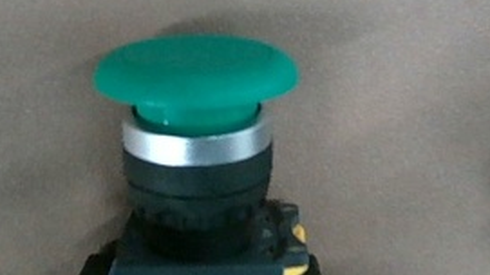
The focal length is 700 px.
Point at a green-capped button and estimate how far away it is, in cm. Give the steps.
Position in the image: (190, 85)
Endpoints: (96, 85), (295, 85)
Size in pixels = 295 - 96 = 199 px
Physical size ≈ 3.6 cm
Distance from the camera = focal length · physical size / size in pixels = 700 · 3.6 / 199 = 12.7 cm
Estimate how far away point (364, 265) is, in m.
0.158
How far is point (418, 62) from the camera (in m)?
0.152
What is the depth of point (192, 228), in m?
0.129
